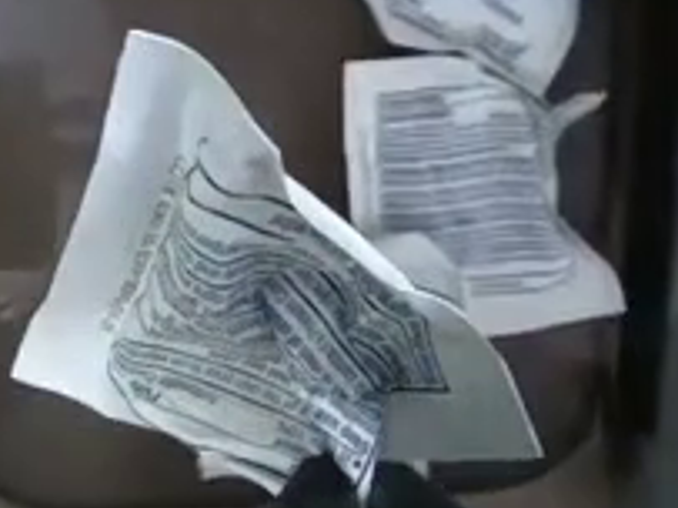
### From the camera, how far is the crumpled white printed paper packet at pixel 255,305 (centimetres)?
13.8

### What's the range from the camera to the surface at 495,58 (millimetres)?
186

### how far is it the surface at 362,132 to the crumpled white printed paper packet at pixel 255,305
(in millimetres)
57

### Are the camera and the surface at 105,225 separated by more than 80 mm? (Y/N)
Y

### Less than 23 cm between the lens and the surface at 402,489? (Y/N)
Y

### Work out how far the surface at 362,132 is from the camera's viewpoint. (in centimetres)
18.6

